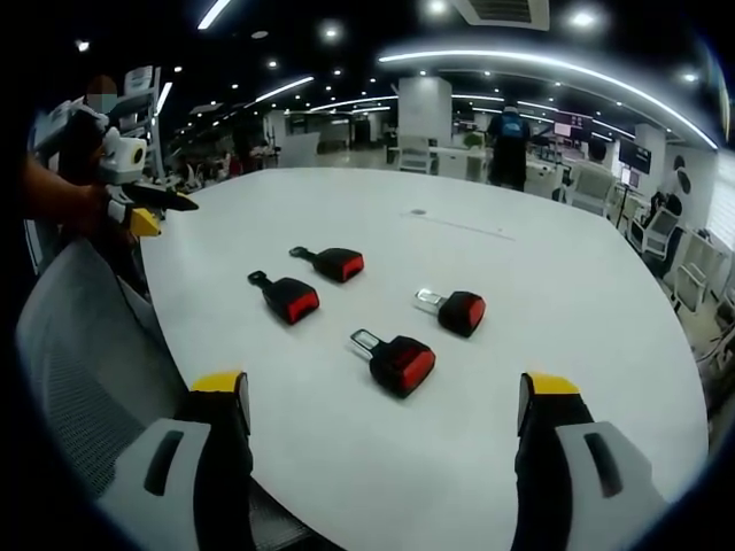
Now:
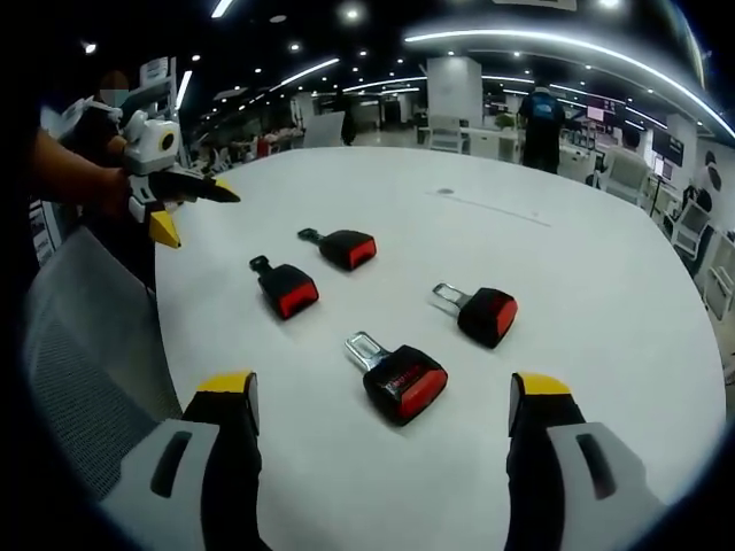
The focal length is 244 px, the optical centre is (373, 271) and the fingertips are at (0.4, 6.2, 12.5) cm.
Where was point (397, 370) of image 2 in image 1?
[397, 352]
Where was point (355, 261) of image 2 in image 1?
[347, 274]
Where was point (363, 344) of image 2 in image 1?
[364, 339]
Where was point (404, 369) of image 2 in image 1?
[403, 351]
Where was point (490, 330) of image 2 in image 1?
[465, 323]
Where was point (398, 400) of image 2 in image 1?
[401, 374]
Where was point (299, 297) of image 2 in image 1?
[303, 305]
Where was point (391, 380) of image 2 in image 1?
[393, 360]
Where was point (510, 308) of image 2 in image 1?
[479, 305]
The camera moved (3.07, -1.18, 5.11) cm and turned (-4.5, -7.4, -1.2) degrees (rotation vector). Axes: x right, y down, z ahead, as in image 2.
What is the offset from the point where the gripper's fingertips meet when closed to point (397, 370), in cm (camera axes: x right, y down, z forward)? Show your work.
In image 1: (397, 352)
Lens distortion: small
Without the rotation = (397, 352) rotated by (4.5, 7.4, 1.2) degrees = (427, 333)
Parallax in y = 333 - 370 = -37 px
Pixels from centre = 333 - 271 = 62 px
Depth = (focal length * move down - pixels from centre * move ahead) / parallax = (244 * (-1.18) - 62 * 5.11) / (-37) = (-287.92 - 316.82) / (-37) = -604.74 / (-37) = 16.3 cm
Right of the camera ~ 1.7 cm
Down from the camera ~ 7.1 cm
Offset = (right, down, depth) - fingertips = (1.7, 7.1, 16.3) - (0.4, 6.2, 12.5) = (1.3, 0.9, 3.8) cm
Between the fingers? no
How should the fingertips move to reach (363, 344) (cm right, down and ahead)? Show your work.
In image 1: (364, 339)
Lens distortion: small
Without the rotation = (364, 339) rotated by (4.5, 7.4, 1.2) degrees = (394, 319)
Parallax in x = 394 - 363 = 31 px
Pixels from centre = 394 - 373 = 21 px
Depth = (focal length * move right - pixels from centre * move ahead) / parallax = (244 * 3.07 - 21 * 5.11) / 31 = (749.08 - 107.31) / 31 = 641.77 / 31 = 20.7 cm
Right of the camera ~ -0.9 cm
Down from the camera ~ 6.5 cm
Offset = (right, down, depth) - fingertips = (-0.9, 6.5, 20.7) - (0.4, 6.2, 12.5) = (-1.3, 0.3, 8.2) cm
Between the fingers? no
